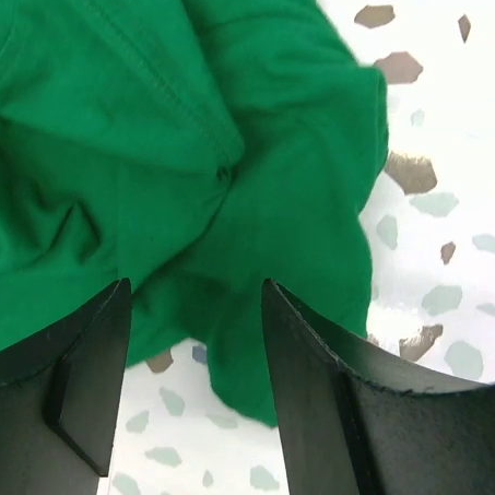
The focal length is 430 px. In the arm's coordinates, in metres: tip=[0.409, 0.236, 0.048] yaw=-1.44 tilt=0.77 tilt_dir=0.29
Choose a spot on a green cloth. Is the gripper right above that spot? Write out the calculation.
Green cloth: pixel (60, 133)
Going straight down, the gripper lands at: (205, 274)
Error right in the image ≈ -0.053 m
Error up in the image ≈ 0.055 m
Image right, in the arm's axes = (cos(yaw), sin(yaw)) = (cos(-1.44), sin(-1.44)) = (0.130, -0.991)
Image up, in the arm's axes = (-sin(yaw), cos(yaw)) = (0.991, 0.130)
Move = error right × image right + error up × image up = -0.053 × (0.130, -0.991) + 0.055 × (0.991, 0.130) = (0.048, 0.060) m
Goal = tip + move = (0.409, 0.236) + (0.048, 0.060) = (0.457, 0.296) m
Length of the move = √(0.048² + 0.060²) = 0.077 m
Lined up (within 0.02 m)? 0.077 ≥ 0.02, so no
